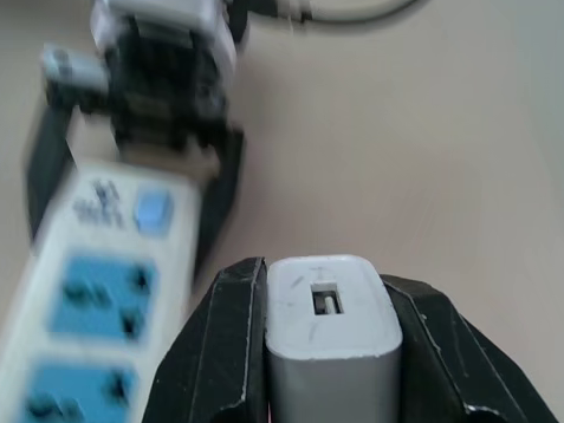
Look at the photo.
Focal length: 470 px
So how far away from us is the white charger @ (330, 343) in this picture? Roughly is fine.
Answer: I'd estimate 7 cm.
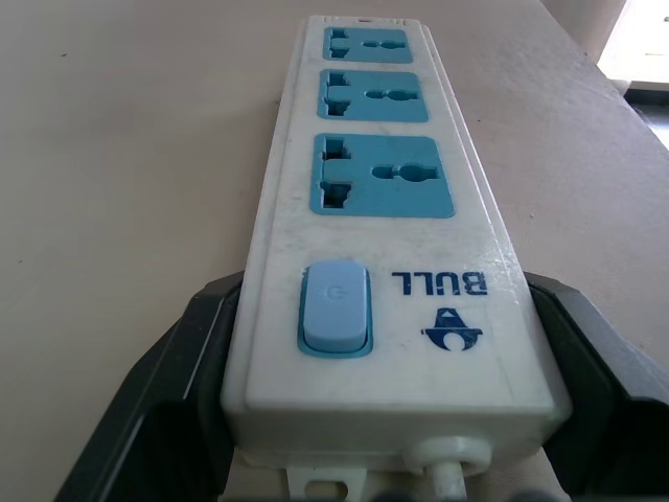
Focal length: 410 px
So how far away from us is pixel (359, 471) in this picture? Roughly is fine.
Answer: I'd estimate 8 cm.
